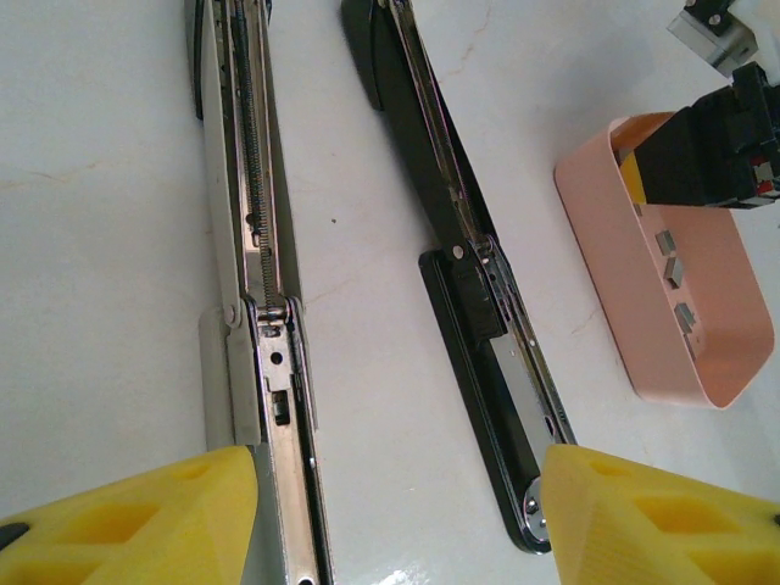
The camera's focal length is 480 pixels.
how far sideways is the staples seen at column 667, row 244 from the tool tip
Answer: 0.21m right
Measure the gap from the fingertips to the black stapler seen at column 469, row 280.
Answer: 0.13m
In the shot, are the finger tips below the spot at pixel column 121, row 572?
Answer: no
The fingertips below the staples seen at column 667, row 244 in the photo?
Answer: yes
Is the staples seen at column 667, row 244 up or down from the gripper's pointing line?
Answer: down
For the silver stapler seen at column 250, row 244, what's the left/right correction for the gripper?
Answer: 0.05m left
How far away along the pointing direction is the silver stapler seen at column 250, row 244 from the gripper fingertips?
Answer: 0.08m
